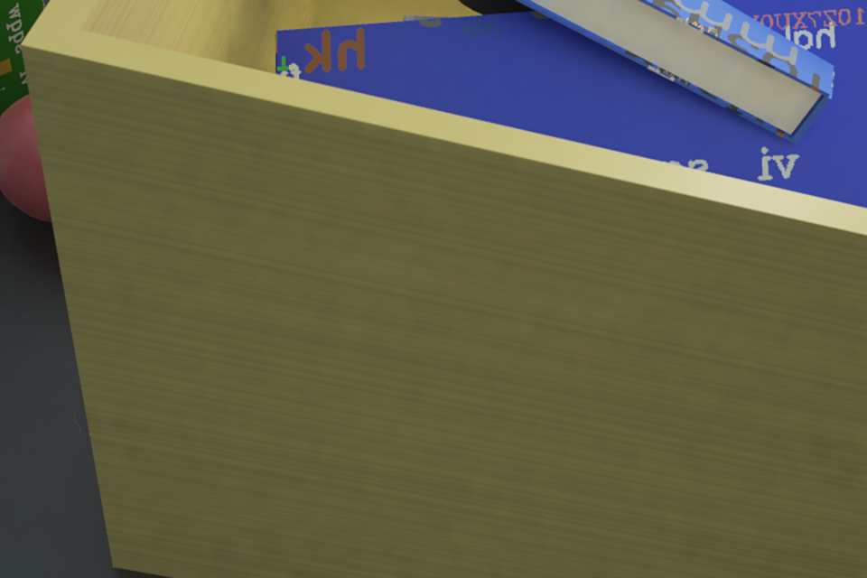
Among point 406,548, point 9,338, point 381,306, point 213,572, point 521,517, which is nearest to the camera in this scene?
point 381,306

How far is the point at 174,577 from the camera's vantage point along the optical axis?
0.318m

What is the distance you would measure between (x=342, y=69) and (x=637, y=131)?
0.090 meters

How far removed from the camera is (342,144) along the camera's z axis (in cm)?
15.9

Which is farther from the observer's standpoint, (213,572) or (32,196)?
(32,196)

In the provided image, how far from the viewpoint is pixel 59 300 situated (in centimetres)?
38.0

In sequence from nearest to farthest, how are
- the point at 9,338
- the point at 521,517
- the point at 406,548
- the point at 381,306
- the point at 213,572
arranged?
the point at 381,306 → the point at 521,517 → the point at 406,548 → the point at 213,572 → the point at 9,338

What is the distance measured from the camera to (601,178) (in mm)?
159

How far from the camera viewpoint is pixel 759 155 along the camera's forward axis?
0.855 feet

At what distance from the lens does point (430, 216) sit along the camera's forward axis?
0.170 meters

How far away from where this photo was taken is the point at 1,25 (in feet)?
1.276

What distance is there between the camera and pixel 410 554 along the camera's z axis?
28.4 centimetres

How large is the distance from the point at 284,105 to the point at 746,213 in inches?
3.25

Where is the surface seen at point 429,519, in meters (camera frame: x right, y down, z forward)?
(-0.001, 0.067, 0.265)

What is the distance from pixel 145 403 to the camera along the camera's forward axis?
0.231 meters

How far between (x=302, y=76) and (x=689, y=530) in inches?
6.87

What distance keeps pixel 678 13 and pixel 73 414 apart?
10.16 inches

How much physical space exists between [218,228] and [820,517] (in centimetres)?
17.2

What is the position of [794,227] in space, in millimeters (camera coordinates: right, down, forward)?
(64, -11, 163)

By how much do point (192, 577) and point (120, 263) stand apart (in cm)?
16.6

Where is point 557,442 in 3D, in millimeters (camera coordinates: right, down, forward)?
(31, 38, 225)

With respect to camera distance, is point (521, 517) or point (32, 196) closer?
point (521, 517)

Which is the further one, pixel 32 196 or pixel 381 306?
pixel 32 196
